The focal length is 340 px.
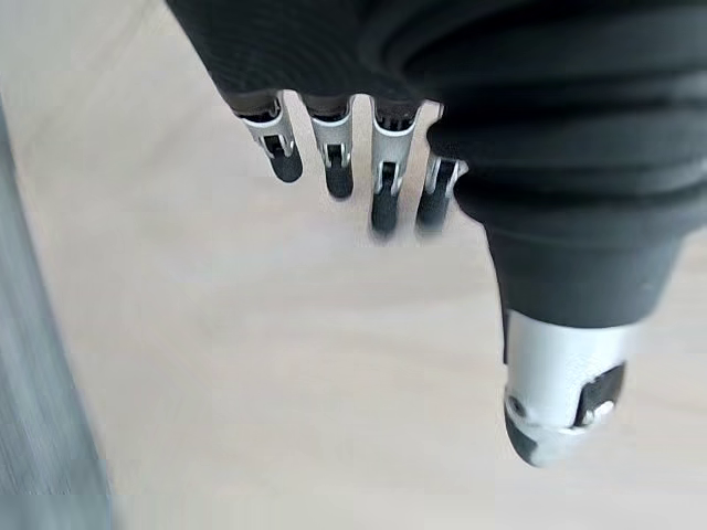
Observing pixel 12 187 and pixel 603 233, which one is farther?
pixel 12 187

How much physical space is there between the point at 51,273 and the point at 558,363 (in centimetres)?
69.1

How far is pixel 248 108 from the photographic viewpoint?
120 millimetres

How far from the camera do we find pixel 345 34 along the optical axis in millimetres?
60

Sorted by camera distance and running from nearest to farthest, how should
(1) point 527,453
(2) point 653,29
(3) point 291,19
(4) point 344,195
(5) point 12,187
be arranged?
(2) point 653,29 < (3) point 291,19 < (1) point 527,453 < (4) point 344,195 < (5) point 12,187

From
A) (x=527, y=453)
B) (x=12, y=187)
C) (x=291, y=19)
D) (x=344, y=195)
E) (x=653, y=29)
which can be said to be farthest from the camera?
(x=12, y=187)

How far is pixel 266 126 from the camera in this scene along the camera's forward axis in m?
0.143

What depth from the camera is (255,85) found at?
0.080 m

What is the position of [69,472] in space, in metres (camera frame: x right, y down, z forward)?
(-0.486, 0.315, 0.571)

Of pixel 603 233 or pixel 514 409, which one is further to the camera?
pixel 514 409

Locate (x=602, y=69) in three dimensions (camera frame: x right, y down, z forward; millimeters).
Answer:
(28, -24, 40)

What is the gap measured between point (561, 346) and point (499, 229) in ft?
0.078

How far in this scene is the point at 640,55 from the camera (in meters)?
0.038

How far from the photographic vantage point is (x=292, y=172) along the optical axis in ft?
0.653

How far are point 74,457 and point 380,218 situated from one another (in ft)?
2.292

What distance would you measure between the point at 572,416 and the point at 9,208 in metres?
0.759

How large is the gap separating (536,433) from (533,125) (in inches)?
2.50

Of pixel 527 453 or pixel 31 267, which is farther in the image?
pixel 31 267

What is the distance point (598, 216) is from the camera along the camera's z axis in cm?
4.8

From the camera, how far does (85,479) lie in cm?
58.8

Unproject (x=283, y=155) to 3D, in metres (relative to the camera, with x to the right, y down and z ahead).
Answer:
(-0.040, -0.065, 0.176)

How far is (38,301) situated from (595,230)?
74.3cm

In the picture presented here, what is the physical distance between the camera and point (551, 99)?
1.78 inches
